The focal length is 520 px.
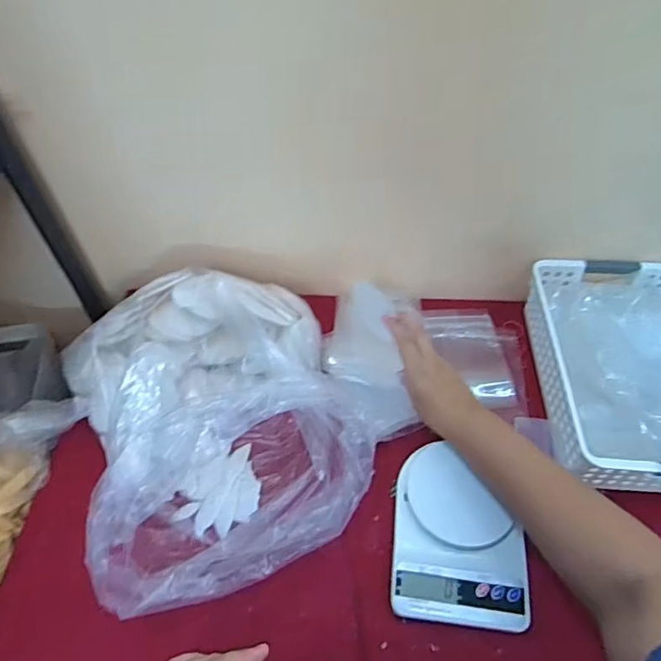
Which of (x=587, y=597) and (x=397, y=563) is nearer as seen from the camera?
(x=587, y=597)

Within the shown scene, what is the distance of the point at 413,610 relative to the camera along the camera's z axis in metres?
0.502

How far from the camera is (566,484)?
18.54 inches

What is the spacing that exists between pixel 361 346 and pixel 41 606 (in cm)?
45.1

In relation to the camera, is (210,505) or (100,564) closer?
(100,564)

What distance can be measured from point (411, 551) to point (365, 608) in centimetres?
7.1

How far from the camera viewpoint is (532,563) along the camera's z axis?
516 millimetres

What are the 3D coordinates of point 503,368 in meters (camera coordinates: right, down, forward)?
(0.232, 0.050, 0.699)

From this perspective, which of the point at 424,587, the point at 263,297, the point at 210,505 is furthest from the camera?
the point at 263,297

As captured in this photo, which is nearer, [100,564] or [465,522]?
[100,564]

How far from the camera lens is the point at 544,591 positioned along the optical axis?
49.8 cm

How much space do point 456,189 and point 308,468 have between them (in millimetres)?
433

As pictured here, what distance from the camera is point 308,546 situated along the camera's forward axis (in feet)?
1.723

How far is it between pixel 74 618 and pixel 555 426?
560 mm

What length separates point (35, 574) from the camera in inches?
21.03

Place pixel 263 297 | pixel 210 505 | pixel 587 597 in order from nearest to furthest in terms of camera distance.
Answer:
1. pixel 587 597
2. pixel 210 505
3. pixel 263 297

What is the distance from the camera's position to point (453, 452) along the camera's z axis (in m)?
0.569

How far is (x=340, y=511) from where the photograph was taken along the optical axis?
1.759ft

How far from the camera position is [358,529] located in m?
0.566

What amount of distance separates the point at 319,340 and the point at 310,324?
0.131ft

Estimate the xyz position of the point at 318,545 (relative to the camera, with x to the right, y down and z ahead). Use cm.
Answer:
(-1.3, 21.8, 52.5)

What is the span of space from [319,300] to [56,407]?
1.192ft

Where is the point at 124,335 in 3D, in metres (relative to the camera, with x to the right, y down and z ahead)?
(-0.245, 0.006, 0.618)
